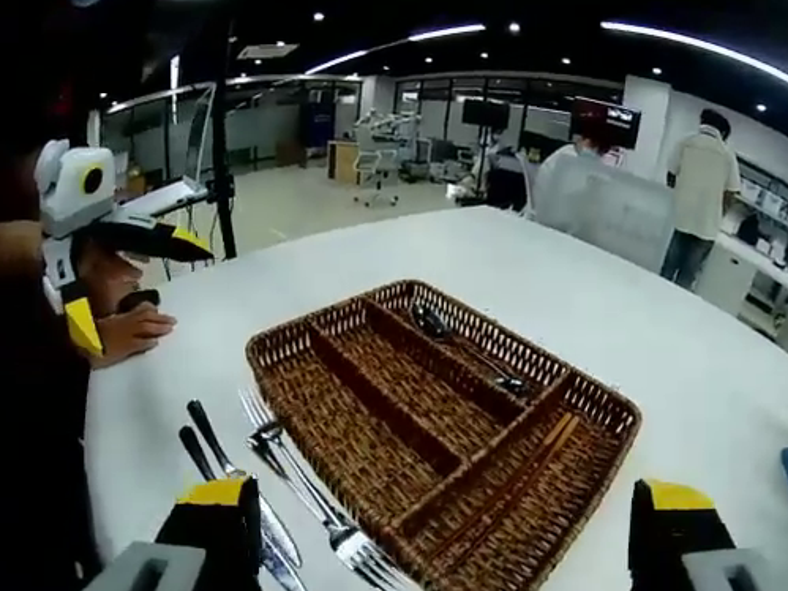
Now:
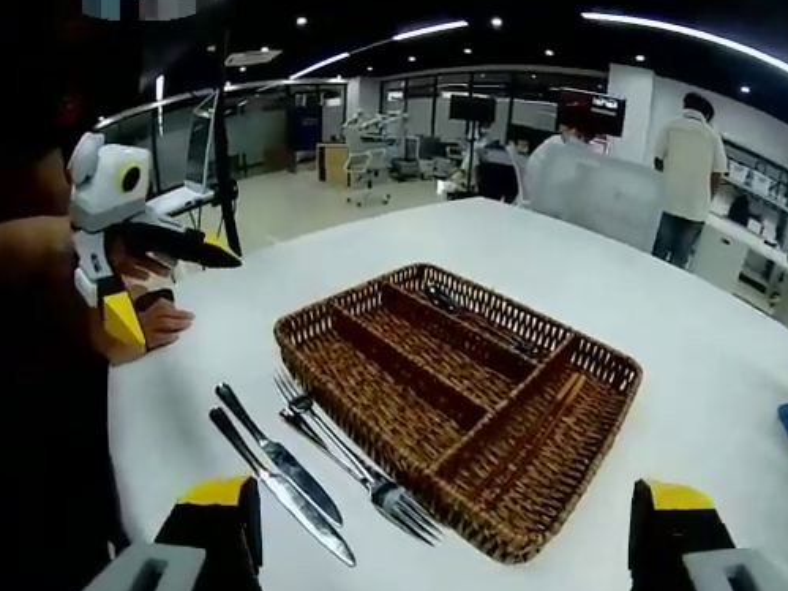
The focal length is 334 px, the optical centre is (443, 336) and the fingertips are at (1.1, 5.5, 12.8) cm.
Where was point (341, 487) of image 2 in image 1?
[303, 526]
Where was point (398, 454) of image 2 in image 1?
[358, 505]
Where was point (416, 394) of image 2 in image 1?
[390, 429]
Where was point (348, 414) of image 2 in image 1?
[311, 451]
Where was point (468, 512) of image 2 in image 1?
[428, 576]
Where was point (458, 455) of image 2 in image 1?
[427, 507]
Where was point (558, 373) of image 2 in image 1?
[548, 414]
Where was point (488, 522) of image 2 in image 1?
[449, 588]
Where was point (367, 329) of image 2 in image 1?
[342, 354]
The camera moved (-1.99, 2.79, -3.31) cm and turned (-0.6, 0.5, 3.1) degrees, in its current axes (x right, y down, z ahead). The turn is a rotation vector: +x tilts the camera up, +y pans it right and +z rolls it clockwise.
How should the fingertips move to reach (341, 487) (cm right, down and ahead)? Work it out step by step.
Match in image 1: (303, 526)
Lens distortion: too large to triangulate
Depth ≈ 24.9 cm
Right of the camera ≈ -8.5 cm
Down from the camera ≈ 12.7 cm
From the fingertips = (right, down, depth) - fingertips = (-8.5, 12.7, 24.9) - (1.1, 5.5, 12.8) = (-9.6, 7.2, 12.1) cm
Between the fingers? no
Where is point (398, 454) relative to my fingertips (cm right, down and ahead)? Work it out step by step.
Match in image 1: (358, 505)
Lens distortion: too large to triangulate
Depth ≈ 23.1 cm
Right of the camera ≈ -3.2 cm
Down from the camera ≈ 8.6 cm
From the fingertips = (right, down, depth) - fingertips = (-3.2, 8.6, 23.1) - (1.1, 5.5, 12.8) = (-4.3, 3.1, 10.3) cm
Between the fingers? no
